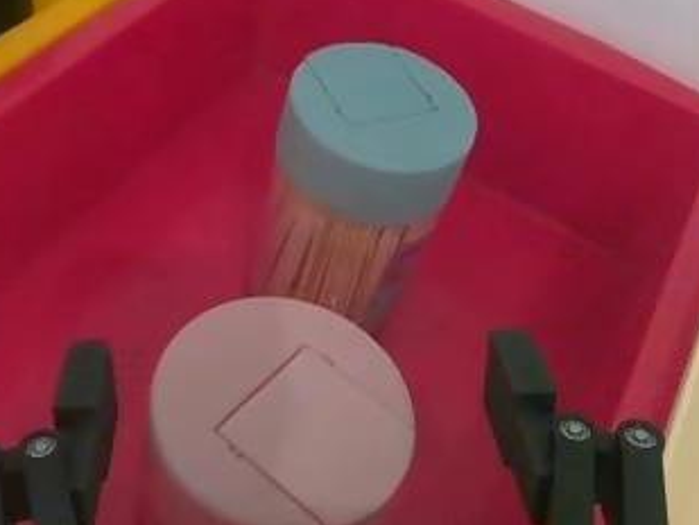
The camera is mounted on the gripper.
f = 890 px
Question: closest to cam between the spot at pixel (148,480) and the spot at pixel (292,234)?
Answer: spot at pixel (148,480)

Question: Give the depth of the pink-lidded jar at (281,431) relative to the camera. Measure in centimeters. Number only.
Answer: 16.4

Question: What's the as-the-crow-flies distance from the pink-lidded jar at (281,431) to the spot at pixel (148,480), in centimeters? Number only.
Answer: 2.8

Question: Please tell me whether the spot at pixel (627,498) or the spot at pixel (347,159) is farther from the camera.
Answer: spot at pixel (347,159)

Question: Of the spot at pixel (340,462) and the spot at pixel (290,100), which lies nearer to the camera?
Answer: spot at pixel (340,462)

